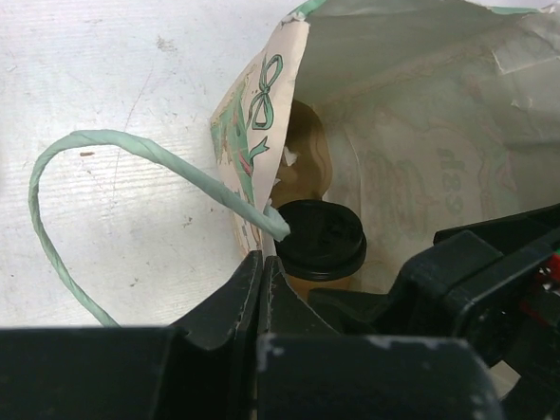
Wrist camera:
distance from the surface at (80,256) to the surface at (212,205) is roughly 13.3 centimeters
The depth of the surface at (3,255) is 32.8 centimeters.
In the real scene, the surface at (470,178) and the surface at (3,255) are separated by 38.9 centimeters, point to point.
The surface at (212,205) is at a depth of 38.1 centimeters.
The surface at (152,287) lies at a distance from the surface at (112,57) of about 22.3 centimeters.
The surface at (80,256) lies at roughly 34.6 centimeters from the camera.
Subtracting the depth of the surface at (470,178) from that of the surface at (152,287) gives 11.5 centimeters.
The camera sees the surface at (112,57) at a depth of 34.9 centimeters.
